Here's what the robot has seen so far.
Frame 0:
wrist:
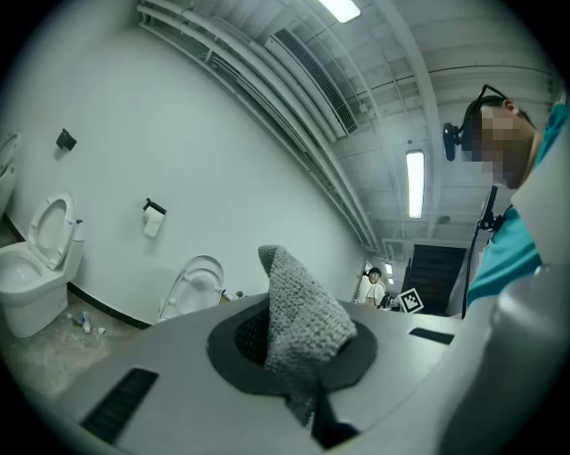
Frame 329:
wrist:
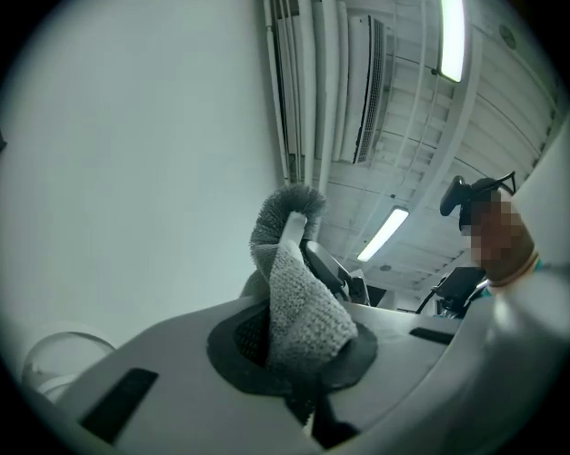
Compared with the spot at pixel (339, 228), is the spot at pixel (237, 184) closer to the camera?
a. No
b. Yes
b
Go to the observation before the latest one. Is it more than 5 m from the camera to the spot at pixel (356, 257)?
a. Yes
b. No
b
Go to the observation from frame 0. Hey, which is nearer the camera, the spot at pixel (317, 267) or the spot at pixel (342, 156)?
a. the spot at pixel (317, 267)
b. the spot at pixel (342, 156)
b
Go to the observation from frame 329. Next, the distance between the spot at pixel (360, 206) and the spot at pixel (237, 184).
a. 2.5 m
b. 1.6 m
b
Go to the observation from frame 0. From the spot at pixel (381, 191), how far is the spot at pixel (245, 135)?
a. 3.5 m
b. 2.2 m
b
